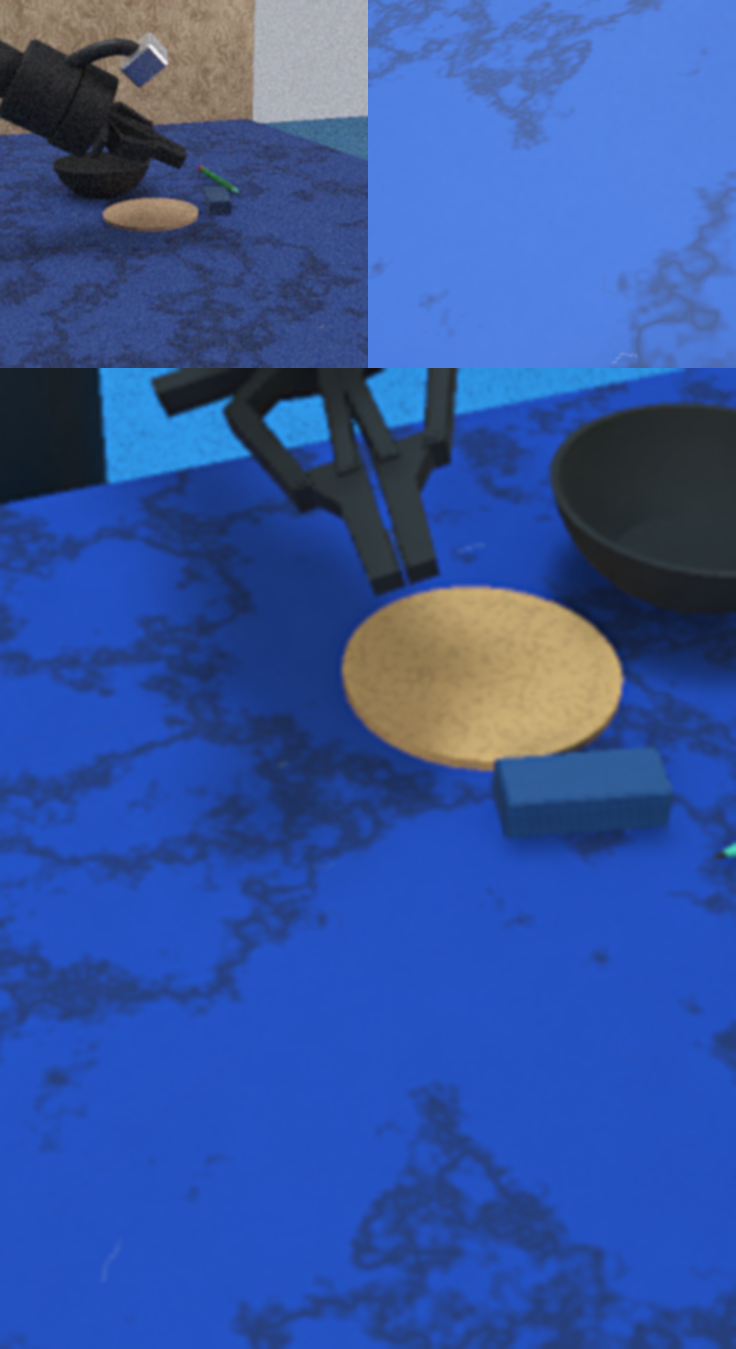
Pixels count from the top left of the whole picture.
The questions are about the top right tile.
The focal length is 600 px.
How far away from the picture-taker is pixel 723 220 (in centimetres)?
18.7

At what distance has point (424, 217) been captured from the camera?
0.21 metres

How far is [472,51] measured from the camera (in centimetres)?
28.2

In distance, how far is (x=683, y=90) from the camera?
230mm

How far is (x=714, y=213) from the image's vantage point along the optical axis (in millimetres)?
190

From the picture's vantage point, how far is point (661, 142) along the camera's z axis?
0.21 meters
